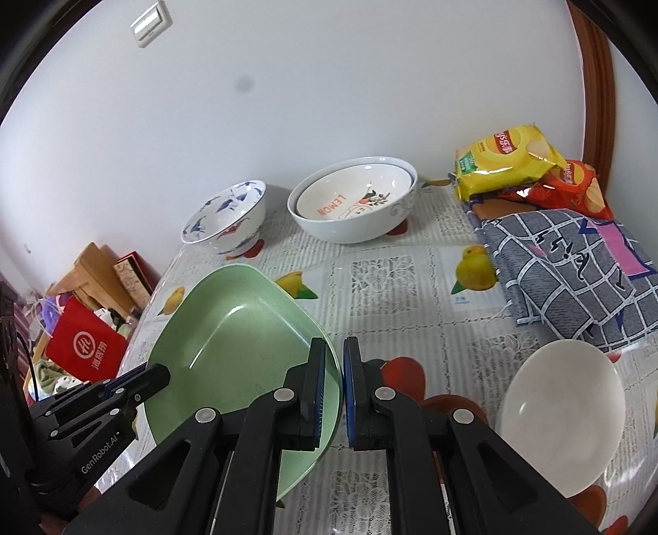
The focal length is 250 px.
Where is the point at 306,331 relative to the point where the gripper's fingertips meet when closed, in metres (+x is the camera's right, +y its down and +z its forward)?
(-0.016, -0.009, 0.007)

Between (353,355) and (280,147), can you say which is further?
(280,147)

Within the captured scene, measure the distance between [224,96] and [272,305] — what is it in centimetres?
43.0

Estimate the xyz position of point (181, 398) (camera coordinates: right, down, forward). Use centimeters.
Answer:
(-11.3, 8.8, 14.9)

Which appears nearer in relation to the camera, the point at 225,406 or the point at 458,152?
the point at 225,406

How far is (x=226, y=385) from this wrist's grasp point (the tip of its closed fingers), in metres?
0.086

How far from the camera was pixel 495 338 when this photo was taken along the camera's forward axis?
20.6 centimetres

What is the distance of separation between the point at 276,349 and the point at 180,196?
0.543 m

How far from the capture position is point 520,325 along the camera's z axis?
19.7 centimetres

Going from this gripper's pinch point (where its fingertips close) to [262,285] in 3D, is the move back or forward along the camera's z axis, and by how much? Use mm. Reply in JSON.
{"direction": "forward", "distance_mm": 24}

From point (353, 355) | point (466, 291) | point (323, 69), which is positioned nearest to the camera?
point (353, 355)

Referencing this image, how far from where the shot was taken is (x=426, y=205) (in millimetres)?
377

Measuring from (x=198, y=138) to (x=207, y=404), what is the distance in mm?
490

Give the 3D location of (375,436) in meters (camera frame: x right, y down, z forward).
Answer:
(0.012, 0.046, 0.064)

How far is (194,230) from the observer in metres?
0.429

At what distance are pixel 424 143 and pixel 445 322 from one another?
0.321 m

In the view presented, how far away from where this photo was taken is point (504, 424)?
6.01 inches

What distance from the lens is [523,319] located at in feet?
0.624

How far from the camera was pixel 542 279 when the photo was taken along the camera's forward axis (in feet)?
0.560

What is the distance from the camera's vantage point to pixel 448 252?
0.948 ft

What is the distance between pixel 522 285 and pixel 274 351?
222 mm

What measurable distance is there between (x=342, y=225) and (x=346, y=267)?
0.186 feet

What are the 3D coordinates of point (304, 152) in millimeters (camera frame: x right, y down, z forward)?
(-54, -235, 422)

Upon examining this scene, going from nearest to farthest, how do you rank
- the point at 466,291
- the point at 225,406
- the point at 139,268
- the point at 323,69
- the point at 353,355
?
the point at 353,355 < the point at 225,406 < the point at 466,291 < the point at 323,69 < the point at 139,268

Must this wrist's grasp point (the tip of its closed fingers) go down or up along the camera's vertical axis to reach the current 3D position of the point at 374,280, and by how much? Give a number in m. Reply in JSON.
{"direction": "up", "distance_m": 0.036}

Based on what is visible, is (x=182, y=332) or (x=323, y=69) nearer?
(x=182, y=332)

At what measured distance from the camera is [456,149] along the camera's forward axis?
1.237 feet
